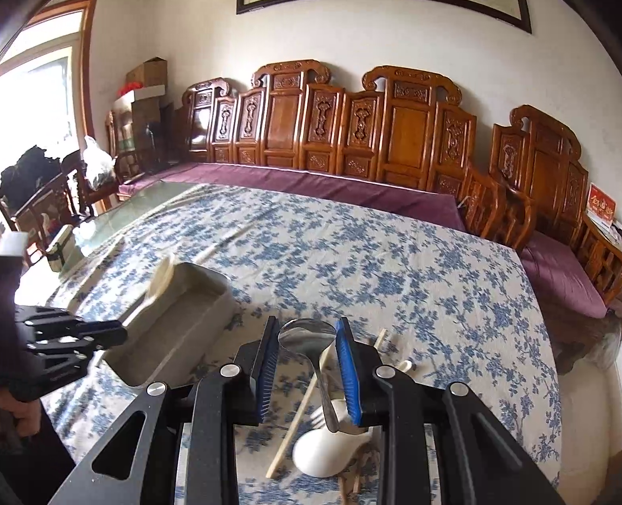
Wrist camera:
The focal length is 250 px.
What distance separates the spot at (262, 381) from the spot at (235, 414)?
1: 0.069 m
2: 0.028 m
3: 0.044 m
4: 0.018 m
4
Give me the depth of the spot at (235, 414).
1: 0.062 m
2: 0.017 m
3: 0.120 m
4: 0.032 m
1
how far is the spot at (358, 468) from the spot at (516, 257) in real life
1: 0.206 m
2: 0.360 m
3: 1.100 m
4: 0.630 m
4
distance from camera to the spot at (514, 261)?
1: 1.024 m
2: 2.232 m
3: 0.469 m
3
Less than 0.28 m between the lens and the spot at (484, 241)?
1: No
2: Yes
1
I'm trying to figure out if the spot at (262, 381) or the spot at (299, 388) is closer to the camera. Which?
1: the spot at (299, 388)
2: the spot at (262, 381)
2
